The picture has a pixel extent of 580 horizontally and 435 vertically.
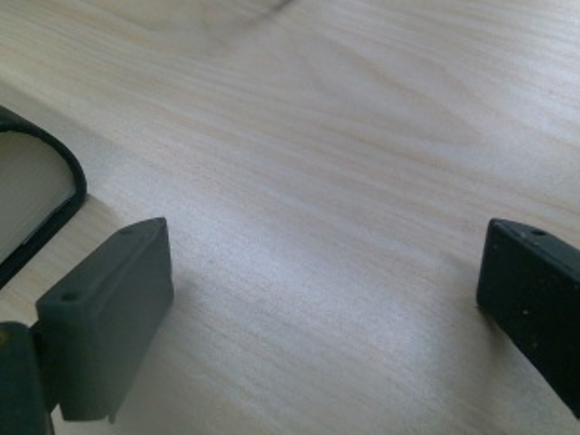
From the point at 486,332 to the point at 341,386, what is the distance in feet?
0.128

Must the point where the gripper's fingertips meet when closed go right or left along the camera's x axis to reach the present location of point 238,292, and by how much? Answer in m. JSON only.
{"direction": "left", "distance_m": 0.022}

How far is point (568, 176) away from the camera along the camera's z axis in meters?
0.121

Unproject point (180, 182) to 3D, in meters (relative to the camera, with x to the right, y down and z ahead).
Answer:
(-0.033, -0.011, 0.120)

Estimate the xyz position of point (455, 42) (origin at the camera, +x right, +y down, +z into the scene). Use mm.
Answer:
(64, -67, 150)

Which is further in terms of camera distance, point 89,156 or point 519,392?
point 89,156

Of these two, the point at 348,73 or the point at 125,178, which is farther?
the point at 348,73

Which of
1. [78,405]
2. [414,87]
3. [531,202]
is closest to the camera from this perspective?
[78,405]

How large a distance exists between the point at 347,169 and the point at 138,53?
0.092 m

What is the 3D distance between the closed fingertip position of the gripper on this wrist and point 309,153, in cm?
3.0

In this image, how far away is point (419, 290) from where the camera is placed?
0.103 meters

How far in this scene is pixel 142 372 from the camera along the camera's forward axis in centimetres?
9.4

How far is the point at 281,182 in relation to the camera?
120mm

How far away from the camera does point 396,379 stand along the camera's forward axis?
9.3cm

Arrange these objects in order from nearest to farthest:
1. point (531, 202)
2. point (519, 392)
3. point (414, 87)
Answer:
1. point (519, 392)
2. point (531, 202)
3. point (414, 87)

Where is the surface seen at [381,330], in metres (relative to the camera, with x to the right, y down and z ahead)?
(0.023, 0.028, 0.098)

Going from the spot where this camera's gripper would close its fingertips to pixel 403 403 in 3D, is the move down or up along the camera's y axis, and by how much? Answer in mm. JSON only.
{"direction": "down", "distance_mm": 37}

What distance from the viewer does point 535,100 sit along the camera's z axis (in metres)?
0.136

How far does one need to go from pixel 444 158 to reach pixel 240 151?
0.065 m

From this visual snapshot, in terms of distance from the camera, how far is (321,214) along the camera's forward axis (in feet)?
0.375

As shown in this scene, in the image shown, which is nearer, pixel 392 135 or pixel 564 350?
pixel 564 350

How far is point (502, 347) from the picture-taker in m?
0.096

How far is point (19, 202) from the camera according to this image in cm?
9.9

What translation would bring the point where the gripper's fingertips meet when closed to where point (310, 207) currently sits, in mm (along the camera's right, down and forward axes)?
(-3, -9, 3)

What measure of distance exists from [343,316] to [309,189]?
0.039 m

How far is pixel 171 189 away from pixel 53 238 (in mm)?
35

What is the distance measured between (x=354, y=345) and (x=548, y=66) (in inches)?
5.01
